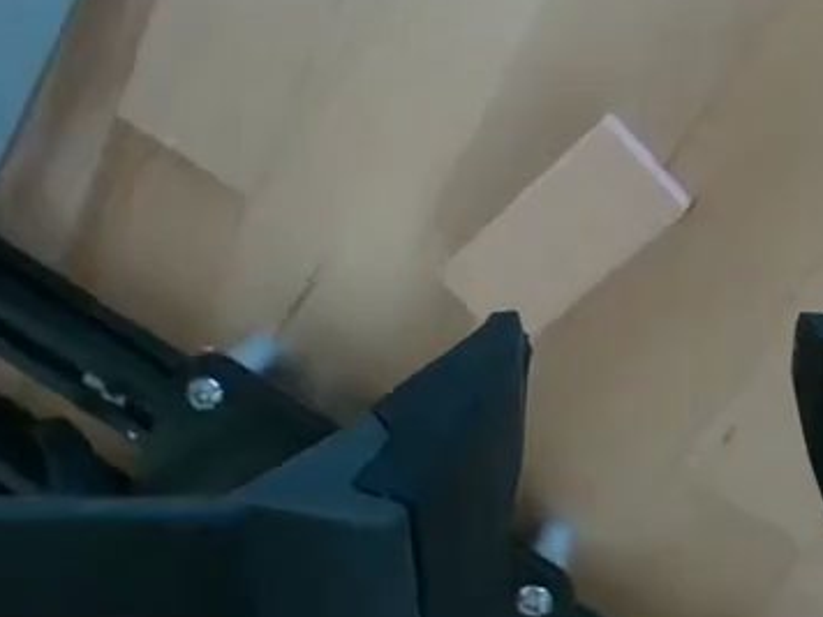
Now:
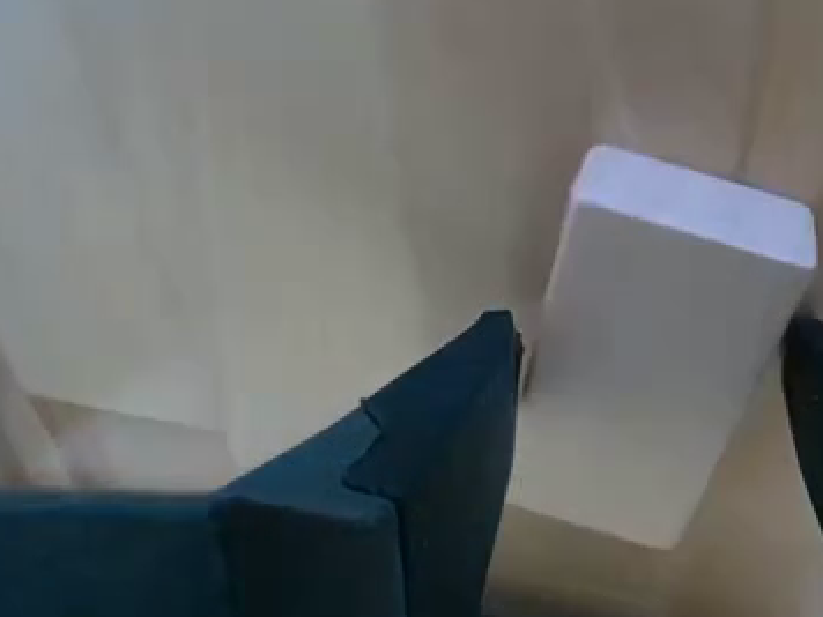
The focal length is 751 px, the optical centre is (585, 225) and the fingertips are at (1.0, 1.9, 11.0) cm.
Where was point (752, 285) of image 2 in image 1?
[654, 207]
